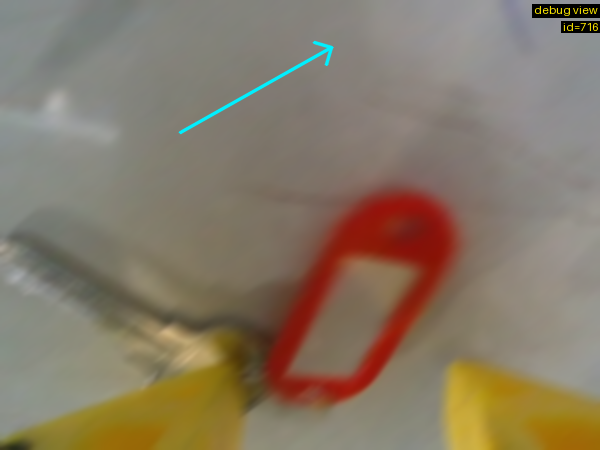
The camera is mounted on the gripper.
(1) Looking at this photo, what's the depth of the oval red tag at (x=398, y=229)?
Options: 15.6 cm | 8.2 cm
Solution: 8.2 cm
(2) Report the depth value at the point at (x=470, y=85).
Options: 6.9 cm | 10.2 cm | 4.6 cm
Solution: 6.9 cm
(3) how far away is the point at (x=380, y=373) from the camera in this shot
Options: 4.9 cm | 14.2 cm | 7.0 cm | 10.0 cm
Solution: 10.0 cm
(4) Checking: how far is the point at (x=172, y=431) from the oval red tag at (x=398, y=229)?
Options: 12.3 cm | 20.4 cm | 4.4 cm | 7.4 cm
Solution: 4.4 cm
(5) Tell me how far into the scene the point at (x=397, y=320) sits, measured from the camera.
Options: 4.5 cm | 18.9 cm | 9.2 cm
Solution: 9.2 cm
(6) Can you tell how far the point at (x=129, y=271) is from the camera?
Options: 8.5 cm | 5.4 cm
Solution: 8.5 cm
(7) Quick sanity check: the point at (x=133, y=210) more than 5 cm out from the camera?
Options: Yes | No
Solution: Yes
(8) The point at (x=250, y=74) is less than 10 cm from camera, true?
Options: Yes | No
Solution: Yes
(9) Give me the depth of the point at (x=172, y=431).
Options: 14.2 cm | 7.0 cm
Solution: 7.0 cm
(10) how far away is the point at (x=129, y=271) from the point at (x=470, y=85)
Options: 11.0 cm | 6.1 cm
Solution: 6.1 cm
